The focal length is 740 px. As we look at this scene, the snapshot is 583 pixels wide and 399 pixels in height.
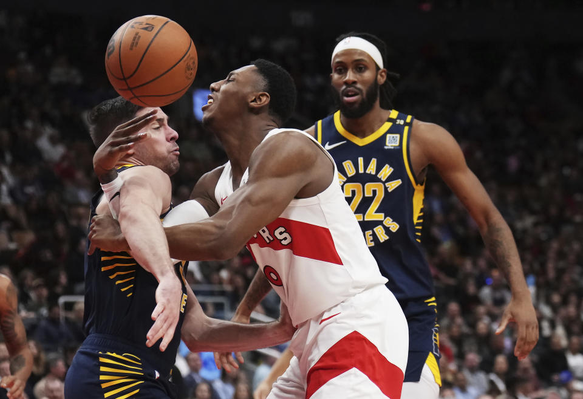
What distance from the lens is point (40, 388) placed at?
316 inches

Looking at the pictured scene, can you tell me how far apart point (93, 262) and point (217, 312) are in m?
8.19

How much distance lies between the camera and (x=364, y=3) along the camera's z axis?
840 inches

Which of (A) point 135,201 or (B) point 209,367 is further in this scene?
(B) point 209,367

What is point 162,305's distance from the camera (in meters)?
2.86

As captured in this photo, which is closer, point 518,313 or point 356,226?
point 356,226

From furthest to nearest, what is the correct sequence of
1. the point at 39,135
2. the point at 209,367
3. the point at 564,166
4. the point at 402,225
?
the point at 564,166
the point at 39,135
the point at 209,367
the point at 402,225

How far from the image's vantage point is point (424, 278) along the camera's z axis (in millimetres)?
4500

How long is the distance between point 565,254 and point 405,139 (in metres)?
13.6

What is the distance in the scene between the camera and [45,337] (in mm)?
9195

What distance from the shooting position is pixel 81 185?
42.2ft

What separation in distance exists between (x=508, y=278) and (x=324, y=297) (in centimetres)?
164

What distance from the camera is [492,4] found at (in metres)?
22.9

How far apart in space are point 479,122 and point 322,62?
5.06 meters

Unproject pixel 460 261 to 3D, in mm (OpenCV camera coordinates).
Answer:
(3852, 1411, 16766)

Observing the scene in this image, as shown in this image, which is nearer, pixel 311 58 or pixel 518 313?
pixel 518 313

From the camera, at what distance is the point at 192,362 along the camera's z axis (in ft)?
32.5

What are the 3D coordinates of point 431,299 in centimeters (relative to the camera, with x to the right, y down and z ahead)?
(86, 62, 454)

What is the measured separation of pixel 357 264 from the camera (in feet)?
11.5

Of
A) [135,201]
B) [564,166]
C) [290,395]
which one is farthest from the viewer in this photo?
[564,166]

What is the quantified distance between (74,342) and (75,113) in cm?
678

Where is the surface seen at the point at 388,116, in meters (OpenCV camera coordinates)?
(0.64, -0.54, 4.83)

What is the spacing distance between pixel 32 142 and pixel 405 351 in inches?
438
